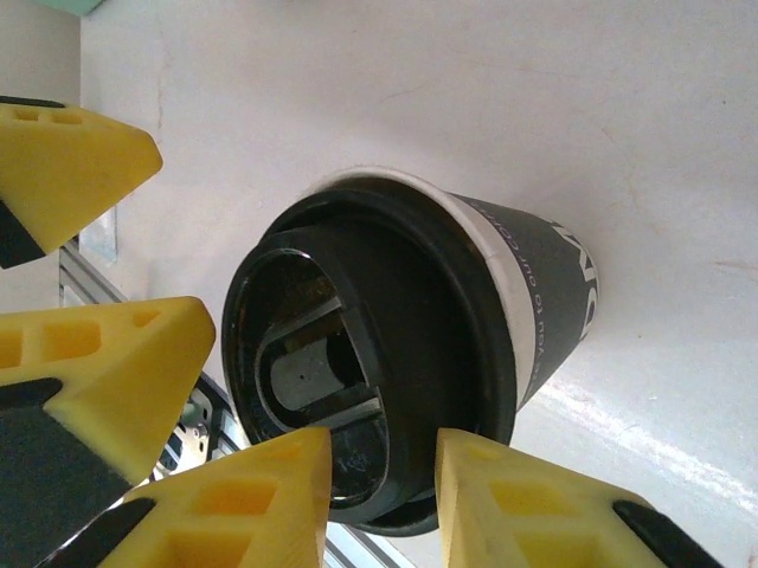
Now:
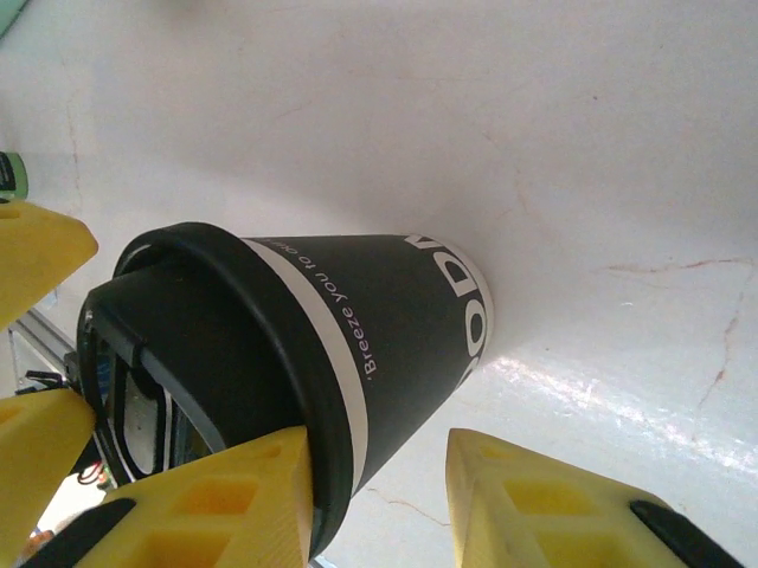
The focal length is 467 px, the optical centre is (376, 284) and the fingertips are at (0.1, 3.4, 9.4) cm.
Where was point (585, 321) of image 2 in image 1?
[684, 312]
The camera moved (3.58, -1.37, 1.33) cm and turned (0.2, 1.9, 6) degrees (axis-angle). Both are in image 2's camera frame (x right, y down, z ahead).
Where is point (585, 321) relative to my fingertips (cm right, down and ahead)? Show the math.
In image 1: (684, 312)
Lens distortion: small
Without the rotation = (684, 312) rotated by (-0.2, -1.9, -6) degrees = (664, 282)
Parallax in x = 664 - 585 = 79 px
Pixels from centre = 664 - 376 = 288 px
Depth = (focal length × move right - pixels from centre × move ahead) / parallax = (467 × 3.58 - 288 × 1.33) / 79 = (1671.86 - 383.04) / 79 = 1288.82 / 79 = 16.3 cm
Right of the camera = (x - centre x) × depth / focal length = (585 - 376) × 16.3 / 467 = 7.3 cm
Down from the camera = (y - centre y) × depth / focal length = (321 - 284) × 16.3 / 467 = 1.3 cm
Offset = (right, down, depth) - fingertips = (7.3, 1.3, 16.3) - (0.1, 3.4, 9.4) = (7.2, -2.1, 6.9) cm
Would closing now pinch that exact spot? no
